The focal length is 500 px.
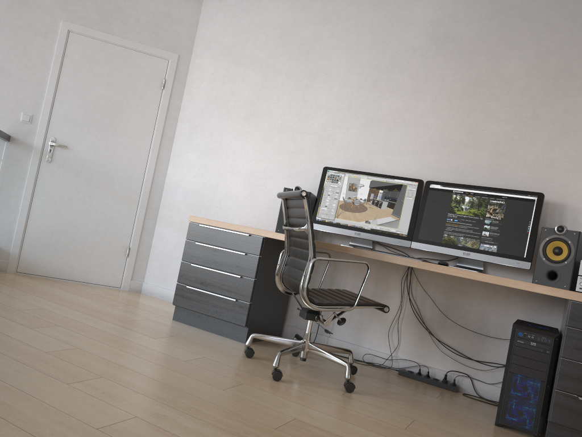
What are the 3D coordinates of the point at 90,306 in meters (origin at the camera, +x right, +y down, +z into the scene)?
(-1.37, 0.61, 3.46)

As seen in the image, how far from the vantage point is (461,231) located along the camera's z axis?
10.3ft

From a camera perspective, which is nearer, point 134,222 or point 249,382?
point 249,382

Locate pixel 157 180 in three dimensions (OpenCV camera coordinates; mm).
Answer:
(-1185, -340, 4462)

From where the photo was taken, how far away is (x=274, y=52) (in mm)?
4129

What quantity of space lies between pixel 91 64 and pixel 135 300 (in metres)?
2.02

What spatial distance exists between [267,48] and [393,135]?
136cm

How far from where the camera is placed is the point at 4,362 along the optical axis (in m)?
2.07

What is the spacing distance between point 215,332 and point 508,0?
2.94 metres

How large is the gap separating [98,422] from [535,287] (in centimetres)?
207

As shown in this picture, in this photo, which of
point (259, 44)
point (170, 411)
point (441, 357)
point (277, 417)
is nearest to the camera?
point (170, 411)

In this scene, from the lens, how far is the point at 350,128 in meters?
3.74

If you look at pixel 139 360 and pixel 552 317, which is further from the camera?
pixel 552 317

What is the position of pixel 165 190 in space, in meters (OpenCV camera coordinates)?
(-1.11, -0.25, 4.47)

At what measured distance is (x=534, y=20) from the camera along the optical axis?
3245 millimetres

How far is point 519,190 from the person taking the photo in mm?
3026

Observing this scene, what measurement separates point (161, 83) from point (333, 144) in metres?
1.74

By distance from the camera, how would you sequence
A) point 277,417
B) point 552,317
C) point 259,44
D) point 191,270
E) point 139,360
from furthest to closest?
point 259,44
point 191,270
point 552,317
point 139,360
point 277,417

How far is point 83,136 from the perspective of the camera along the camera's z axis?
14.0 ft

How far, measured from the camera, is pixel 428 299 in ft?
10.9

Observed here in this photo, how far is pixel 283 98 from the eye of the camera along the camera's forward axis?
159 inches

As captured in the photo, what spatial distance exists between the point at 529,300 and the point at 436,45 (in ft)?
5.95

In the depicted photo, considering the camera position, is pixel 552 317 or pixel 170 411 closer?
pixel 170 411
